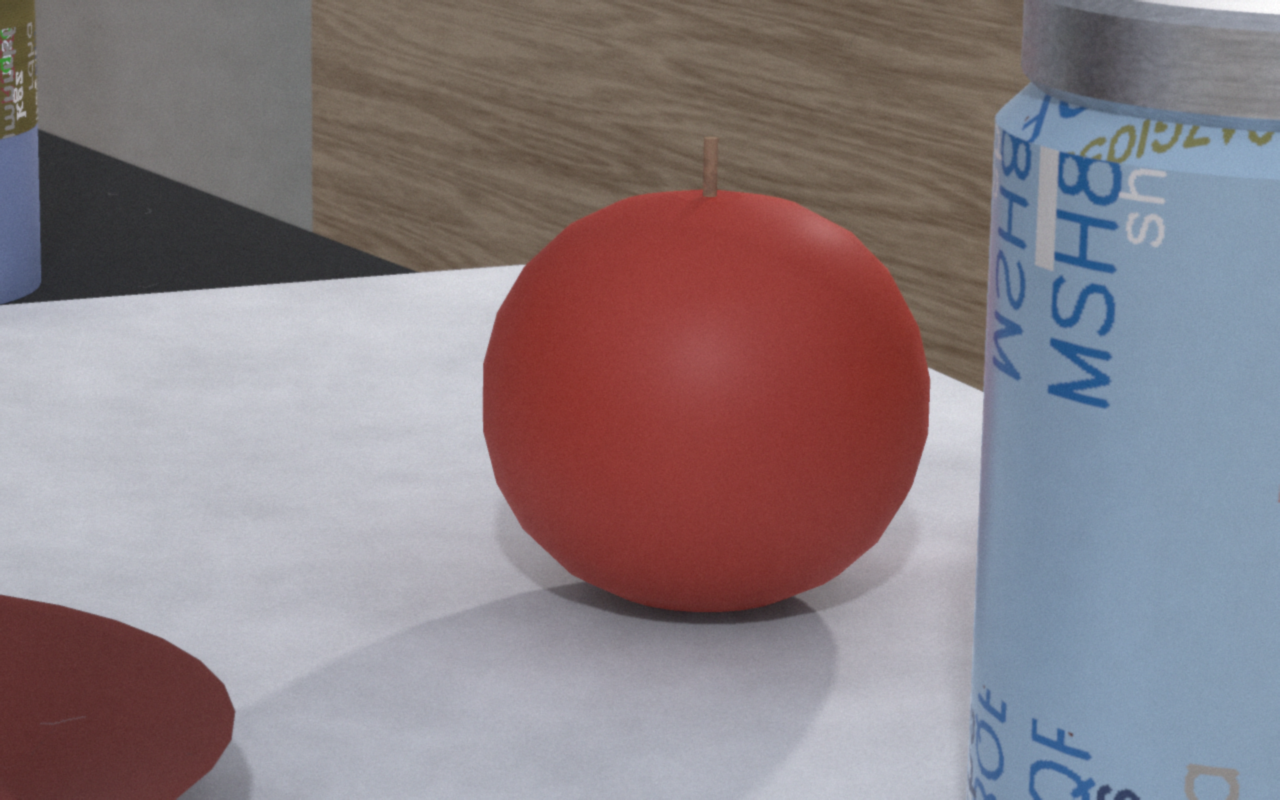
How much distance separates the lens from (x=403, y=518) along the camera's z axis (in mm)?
686

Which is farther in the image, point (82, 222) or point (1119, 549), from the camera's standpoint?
point (82, 222)

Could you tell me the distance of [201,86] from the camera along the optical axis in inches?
139.04

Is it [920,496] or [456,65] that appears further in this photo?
[456,65]

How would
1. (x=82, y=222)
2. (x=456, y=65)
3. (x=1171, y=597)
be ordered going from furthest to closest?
(x=456, y=65), (x=82, y=222), (x=1171, y=597)

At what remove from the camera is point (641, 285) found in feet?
1.968

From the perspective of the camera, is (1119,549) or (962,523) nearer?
(1119,549)

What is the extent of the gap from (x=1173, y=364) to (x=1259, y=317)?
0.013m

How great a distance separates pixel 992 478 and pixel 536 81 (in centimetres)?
104.0

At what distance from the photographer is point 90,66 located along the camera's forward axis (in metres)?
3.466

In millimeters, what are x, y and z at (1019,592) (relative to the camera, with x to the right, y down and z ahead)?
(51, 26, 480)

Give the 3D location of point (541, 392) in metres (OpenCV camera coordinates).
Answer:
(-0.017, -0.001, 0.604)

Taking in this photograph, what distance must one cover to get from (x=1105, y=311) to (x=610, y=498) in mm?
158

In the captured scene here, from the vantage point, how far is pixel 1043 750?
47.9cm

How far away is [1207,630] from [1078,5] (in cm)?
8.2

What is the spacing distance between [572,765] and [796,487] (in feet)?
0.234

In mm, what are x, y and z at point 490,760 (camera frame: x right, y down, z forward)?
(-23, 56, 555)

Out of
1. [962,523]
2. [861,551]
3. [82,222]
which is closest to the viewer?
[861,551]

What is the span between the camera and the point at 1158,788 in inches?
18.41

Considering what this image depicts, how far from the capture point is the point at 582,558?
613 mm

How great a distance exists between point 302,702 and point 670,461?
73 millimetres

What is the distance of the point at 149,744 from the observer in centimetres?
51.9

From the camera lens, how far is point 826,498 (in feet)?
1.977
